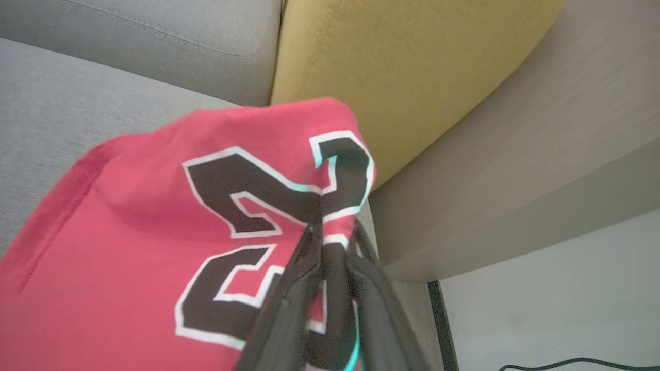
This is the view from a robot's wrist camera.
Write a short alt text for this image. A gripper holding up a piece of red fabric with black and white lettering beside a grey and yellow sofa.
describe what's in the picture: A wrist-camera view of dark gripper fingers at a bunched red cloth with black, white-outlined characters, with grey and yellow upholstery behind it, a beige-grey surface to the right and a dark cable on a pale surface at the lower right.
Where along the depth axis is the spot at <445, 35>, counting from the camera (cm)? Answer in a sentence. It's 29.6 cm away.
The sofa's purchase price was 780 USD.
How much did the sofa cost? The sofa cost 780 USD.
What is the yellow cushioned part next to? It's next to the grey upholstery, which is on its left.
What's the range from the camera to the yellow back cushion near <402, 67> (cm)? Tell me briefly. Close to 32.8 cm.
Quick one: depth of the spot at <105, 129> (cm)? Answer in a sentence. The depth is 22.0 cm.
